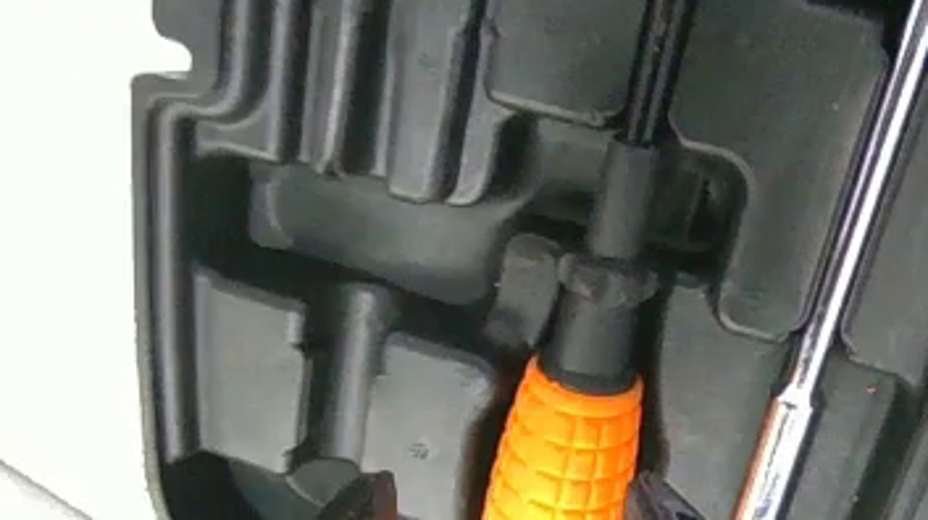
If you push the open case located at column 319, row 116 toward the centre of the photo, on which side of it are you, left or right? Left.
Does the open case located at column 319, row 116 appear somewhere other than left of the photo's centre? No.
